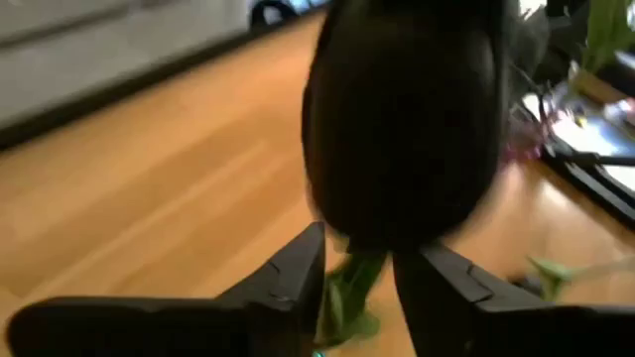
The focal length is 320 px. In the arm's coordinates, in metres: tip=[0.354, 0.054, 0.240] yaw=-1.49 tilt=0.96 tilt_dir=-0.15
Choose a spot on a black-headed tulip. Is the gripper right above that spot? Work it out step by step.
Black-headed tulip: pixel (398, 118)
Spot straight below the gripper: (350, 237)
Error right in the image: about -0.008 m, ignoring height (the point only appears right of the landing spot because of the viewpoint)
Error up in the image: about 0.007 m
Image right, in the arm's axes = (cos(yaw), sin(yaw)) = (cos(-1.49), sin(-1.49)) = (0.081, -0.997)
Image up, in the arm's axes = (-sin(yaw), cos(yaw)) = (0.997, 0.081)
Move = error right * image right + error up * image up = -0.008 * (0.081, -0.997) + 0.007 * (0.997, 0.081) = (0.006, 0.009) m
New position = tip + move = (0.354, 0.054) + (0.006, 0.009) = (0.360, 0.063) m
Distance to move = sqrt(0.006^2 + 0.009^2) = 0.011 m
Lined up (within 0.02 m)? 0.011 < 0.02, so yes
